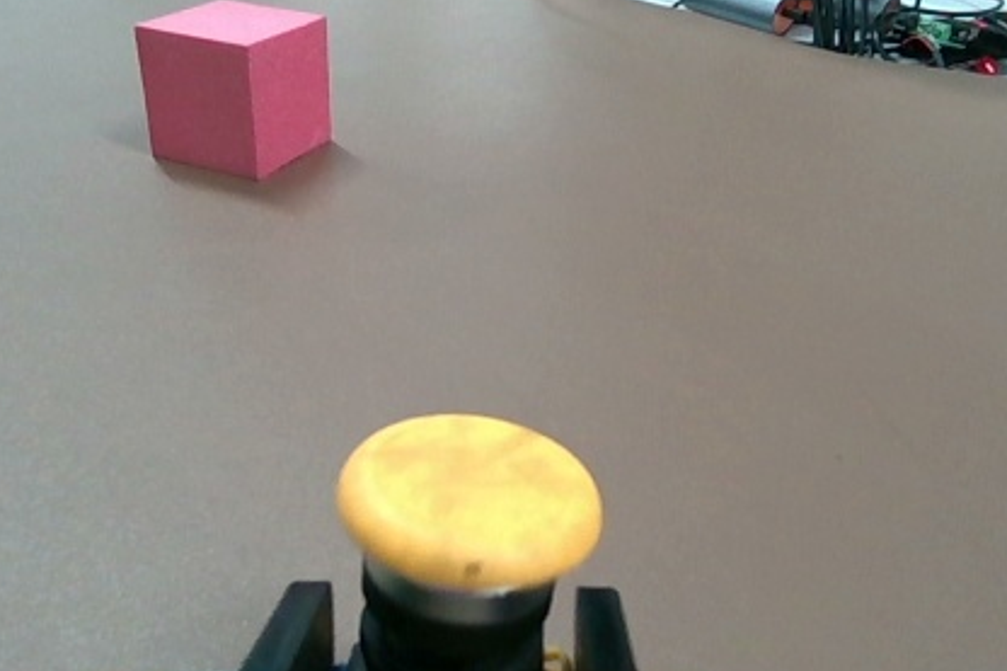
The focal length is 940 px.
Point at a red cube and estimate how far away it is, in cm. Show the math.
Location: (238, 73)
Edge pixels: (146, 93), (327, 86)
Apparent size = sqrt((327 - 146)^2 + (93 - 86)^2) = 181 px
Physical size ≈ 7.9 cm
Depth = focal length * physical size / apparent size = 940 * 7.9 / 181 = 41.0 cm
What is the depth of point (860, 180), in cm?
44.4
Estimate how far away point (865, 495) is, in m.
0.253
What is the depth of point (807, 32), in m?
0.712
